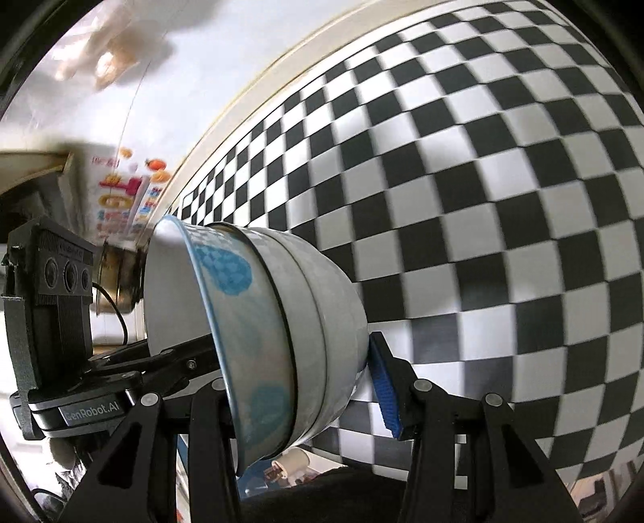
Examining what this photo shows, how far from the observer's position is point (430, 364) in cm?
17.4

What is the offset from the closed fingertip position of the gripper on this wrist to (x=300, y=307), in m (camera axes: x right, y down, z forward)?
(-0.008, -0.025, -0.041)

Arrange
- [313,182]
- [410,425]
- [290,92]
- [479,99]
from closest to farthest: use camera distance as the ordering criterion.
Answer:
1. [410,425]
2. [479,99]
3. [313,182]
4. [290,92]

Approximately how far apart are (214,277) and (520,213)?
189 mm

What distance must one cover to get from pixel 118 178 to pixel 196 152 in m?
0.280

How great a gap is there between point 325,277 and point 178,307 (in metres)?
0.109

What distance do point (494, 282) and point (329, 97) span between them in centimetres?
27.2

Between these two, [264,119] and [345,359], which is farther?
[264,119]

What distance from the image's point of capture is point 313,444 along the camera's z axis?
0.249 m

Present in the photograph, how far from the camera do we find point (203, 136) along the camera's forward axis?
1.416ft

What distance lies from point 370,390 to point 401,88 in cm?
29.8

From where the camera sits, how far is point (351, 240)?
228 millimetres

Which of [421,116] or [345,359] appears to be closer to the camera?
[345,359]

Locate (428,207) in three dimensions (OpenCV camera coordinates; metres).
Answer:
(0.086, -0.053, 0.180)

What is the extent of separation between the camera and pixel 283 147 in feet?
0.988

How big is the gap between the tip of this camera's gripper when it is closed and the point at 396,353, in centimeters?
9.5

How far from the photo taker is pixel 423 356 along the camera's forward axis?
17.8cm

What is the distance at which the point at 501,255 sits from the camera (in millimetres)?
142

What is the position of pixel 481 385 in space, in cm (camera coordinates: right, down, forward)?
(12.1, 8.4, 14.4)

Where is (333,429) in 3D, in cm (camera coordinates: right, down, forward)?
(1.4, 16.9, 23.2)

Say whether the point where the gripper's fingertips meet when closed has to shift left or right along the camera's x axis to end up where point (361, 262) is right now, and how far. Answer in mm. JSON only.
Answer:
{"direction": "right", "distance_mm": 35}

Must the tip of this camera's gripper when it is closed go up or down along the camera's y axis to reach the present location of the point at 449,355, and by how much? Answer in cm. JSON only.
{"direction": "down", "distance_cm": 2.5}

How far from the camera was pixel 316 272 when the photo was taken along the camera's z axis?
0.103m

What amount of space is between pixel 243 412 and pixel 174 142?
58.9 cm

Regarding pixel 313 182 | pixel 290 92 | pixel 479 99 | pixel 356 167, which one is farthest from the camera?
pixel 290 92

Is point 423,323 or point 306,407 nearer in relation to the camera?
point 306,407

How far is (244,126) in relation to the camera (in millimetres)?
388
